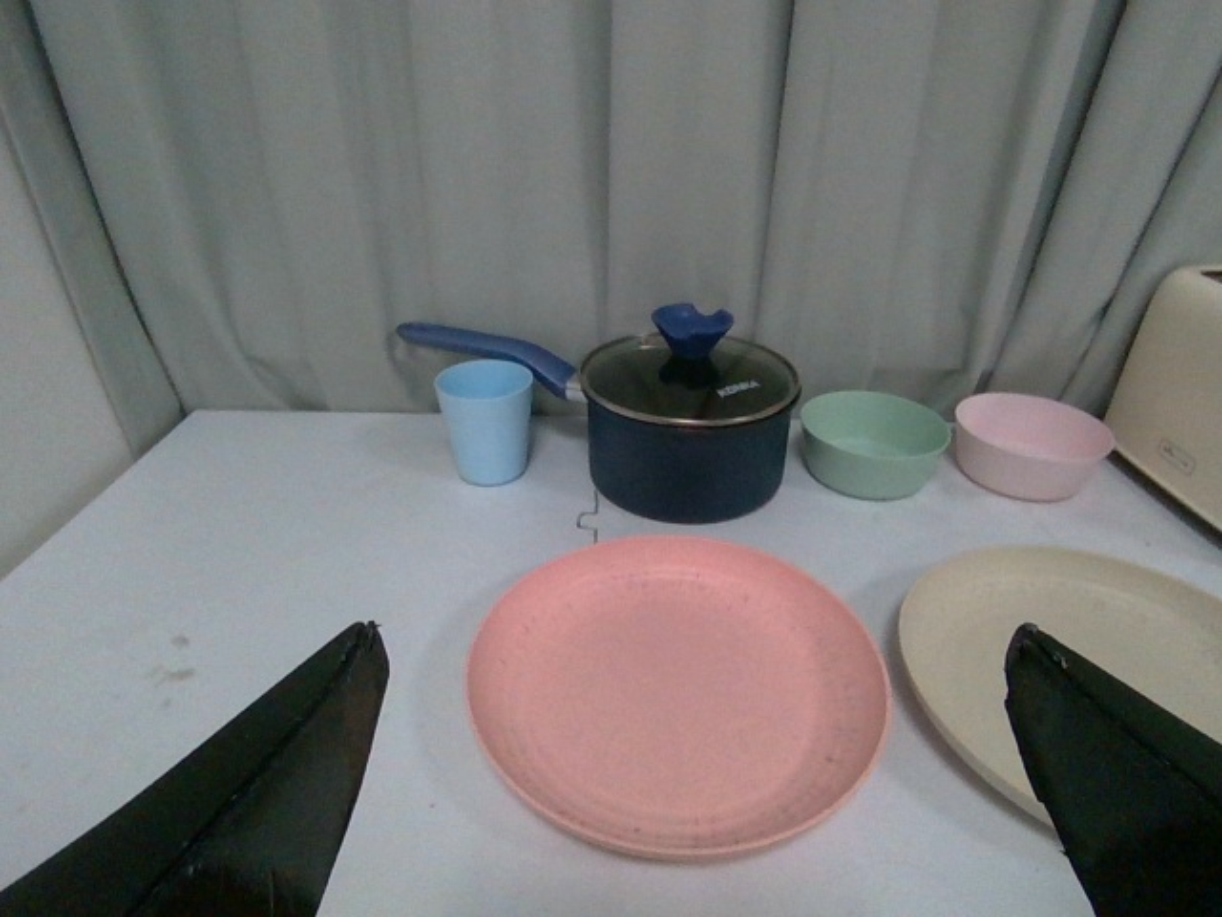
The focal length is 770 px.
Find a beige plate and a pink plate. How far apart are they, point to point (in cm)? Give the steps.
Beige plate: pixel (1138, 621), depth ≈ 46.8 cm
Pink plate: pixel (676, 696), depth ≈ 43.0 cm
Offset across the image ≈ 29.2 cm
Depth offset = 46.8 - 43.0 = 3.8 cm
Straight-line distance = √(offset across the image² + depth offset²) = √(29.2² + 3.8²) = 29.4 cm
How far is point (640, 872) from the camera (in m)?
0.348
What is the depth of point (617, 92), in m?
0.542
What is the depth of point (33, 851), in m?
0.355
